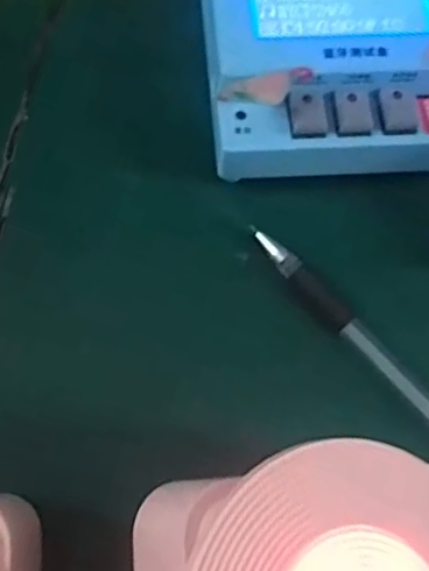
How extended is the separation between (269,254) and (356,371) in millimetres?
55

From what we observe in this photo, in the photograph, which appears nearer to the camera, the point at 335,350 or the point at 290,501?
the point at 290,501

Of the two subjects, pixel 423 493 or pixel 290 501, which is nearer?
pixel 290 501

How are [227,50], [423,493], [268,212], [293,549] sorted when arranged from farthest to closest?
[268,212] → [227,50] → [423,493] → [293,549]

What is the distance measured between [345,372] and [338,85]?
10.9cm

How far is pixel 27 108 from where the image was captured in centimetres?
28.3

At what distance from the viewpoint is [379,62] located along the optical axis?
0.239 m

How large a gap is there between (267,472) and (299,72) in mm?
140

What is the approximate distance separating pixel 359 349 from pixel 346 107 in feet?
0.302

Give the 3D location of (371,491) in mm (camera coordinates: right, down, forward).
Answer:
(43, 56, 187)

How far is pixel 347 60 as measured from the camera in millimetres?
239

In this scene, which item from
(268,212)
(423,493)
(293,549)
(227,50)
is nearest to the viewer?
(293,549)

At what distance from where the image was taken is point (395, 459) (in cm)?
19.4

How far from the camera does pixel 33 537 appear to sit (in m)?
0.226

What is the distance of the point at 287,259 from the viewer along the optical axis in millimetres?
259

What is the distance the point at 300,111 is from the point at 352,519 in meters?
0.143

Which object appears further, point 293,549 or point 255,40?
point 255,40

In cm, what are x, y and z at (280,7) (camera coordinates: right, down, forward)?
(2.6, -11.0, 24.9)

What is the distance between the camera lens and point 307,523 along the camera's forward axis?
0.565ft

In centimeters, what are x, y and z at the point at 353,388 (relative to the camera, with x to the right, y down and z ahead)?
(5.3, 3.8, 25.4)

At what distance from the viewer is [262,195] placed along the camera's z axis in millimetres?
271

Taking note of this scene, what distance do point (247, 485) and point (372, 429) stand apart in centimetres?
9.4

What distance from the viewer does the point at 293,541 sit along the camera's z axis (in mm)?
170
